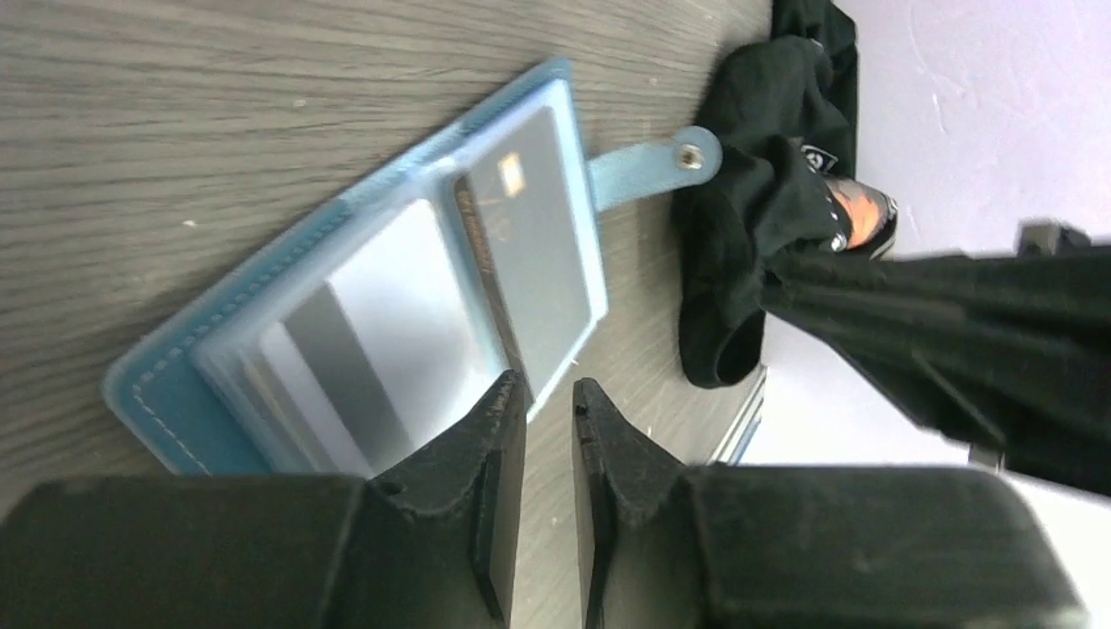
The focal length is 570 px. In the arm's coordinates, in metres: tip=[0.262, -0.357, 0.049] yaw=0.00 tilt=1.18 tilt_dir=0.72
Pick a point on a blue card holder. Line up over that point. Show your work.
Blue card holder: pixel (426, 288)
Where the gripper would land: (445, 367)
Error right in the image ≈ -0.022 m
Error up in the image ≈ 0.027 m
Image right, in the arm's axes = (cos(yaw), sin(yaw)) = (cos(0.00), sin(0.00)) = (1.000, 0.000)
Image up, in the arm's axes = (-sin(yaw), cos(yaw)) = (0.000, 1.000)
Move = error right × image right + error up × image up = -0.022 × (1.000, 0.000) + 0.027 × (0.000, 1.000) = (-0.022, 0.027) m
Goal = tip + move = (0.262, -0.357) + (-0.022, 0.027) = (0.240, -0.330) m
Distance to move = √((-0.022)² + 0.027²) = 0.035 m
Lined up before the move (within 0.02 m)? 0.035 ≥ 0.02, so no
